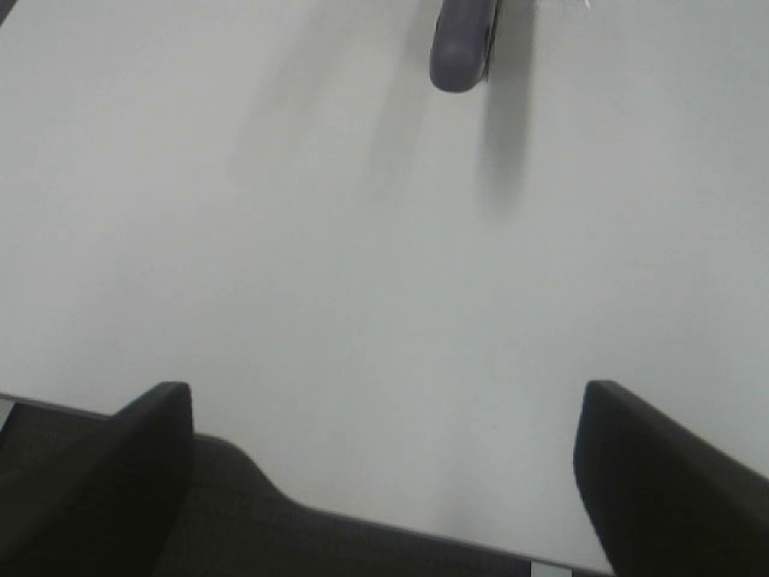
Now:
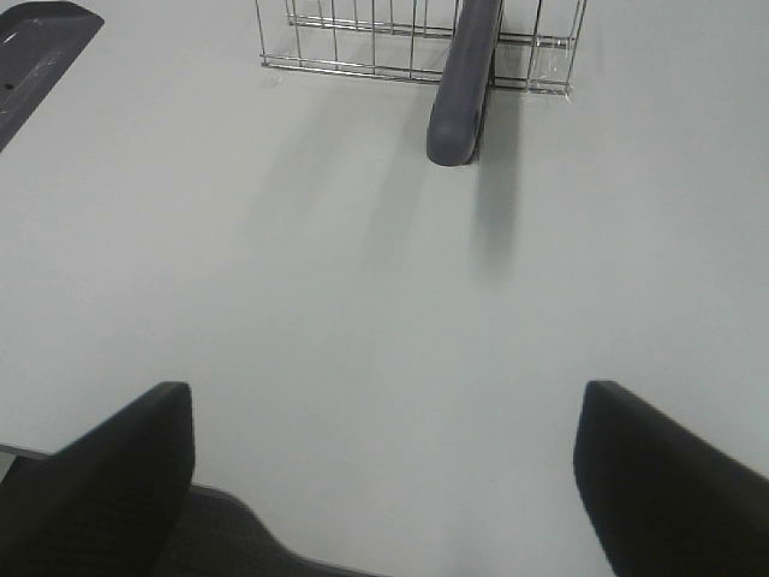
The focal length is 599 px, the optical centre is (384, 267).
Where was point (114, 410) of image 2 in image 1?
[108, 357]
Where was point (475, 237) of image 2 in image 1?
[482, 166]
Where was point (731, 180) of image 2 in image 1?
[763, 97]
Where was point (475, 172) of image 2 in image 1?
[483, 91]
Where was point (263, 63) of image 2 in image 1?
out of view
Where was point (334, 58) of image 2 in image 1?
out of view
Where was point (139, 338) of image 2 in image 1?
[129, 280]
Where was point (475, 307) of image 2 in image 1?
[480, 244]
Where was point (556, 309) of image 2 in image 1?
[567, 245]
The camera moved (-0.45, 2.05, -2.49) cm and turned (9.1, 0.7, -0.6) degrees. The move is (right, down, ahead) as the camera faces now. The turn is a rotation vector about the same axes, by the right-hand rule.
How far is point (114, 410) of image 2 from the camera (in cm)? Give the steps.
Same point in image 1: (108, 357)
Lens distortion: small
Corrected for the turn = (108, 357) rotated by (-9.1, -0.7, 0.6) degrees = (87, 455)
Shift in y = 455 - 410 = 45 px
Pixels from centre = 455 - 267 = 188 px
Depth = (focal length * move down - pixels from centre * move ahead) / shift = (599 * 2.05 - 188 * (-2.49)) / 45 = (1227.95 - (-468.12)) / 45 = 1696.07 / 45 = 37.7 cm
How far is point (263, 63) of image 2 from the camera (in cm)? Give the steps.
Same point in image 1: out of view, so can't triangulate
Depth by eye ≈ 59.5 cm
